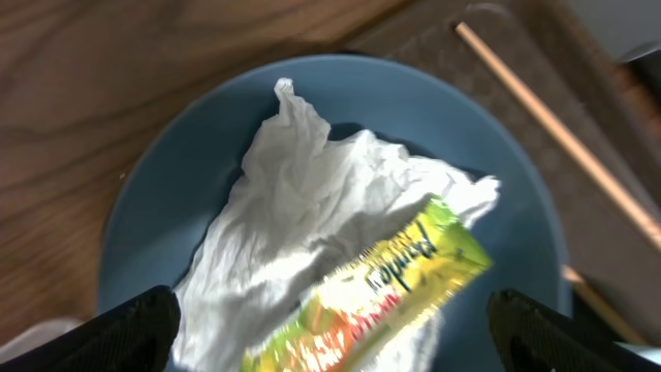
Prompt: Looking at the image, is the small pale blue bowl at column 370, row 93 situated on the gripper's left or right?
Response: Right

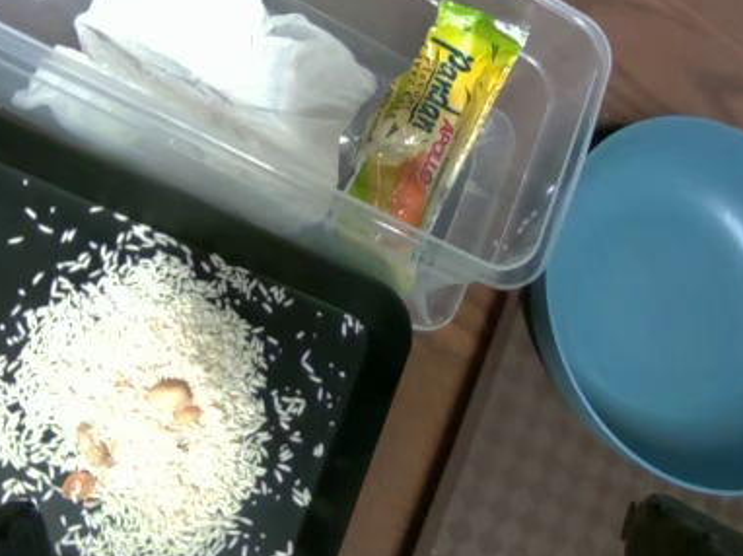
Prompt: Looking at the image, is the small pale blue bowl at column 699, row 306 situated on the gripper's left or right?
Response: Right

